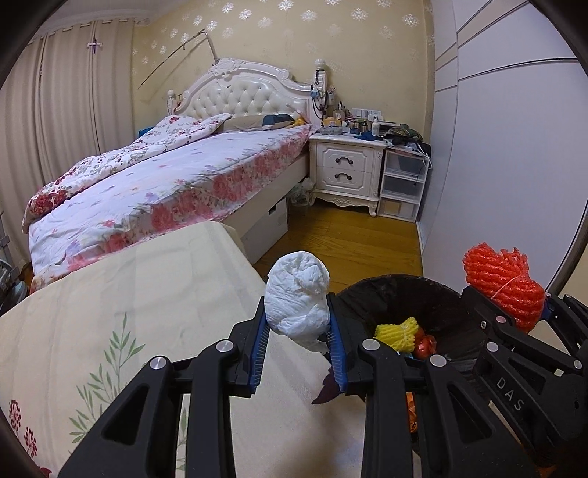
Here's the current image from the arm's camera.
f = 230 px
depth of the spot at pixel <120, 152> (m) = 1.30
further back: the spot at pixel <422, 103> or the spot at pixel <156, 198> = spot at pixel <422, 103>
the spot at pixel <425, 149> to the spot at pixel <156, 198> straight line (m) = 1.61
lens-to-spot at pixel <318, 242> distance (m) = 1.37
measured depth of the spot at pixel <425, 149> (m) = 1.31
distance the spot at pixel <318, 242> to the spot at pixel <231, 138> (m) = 0.86
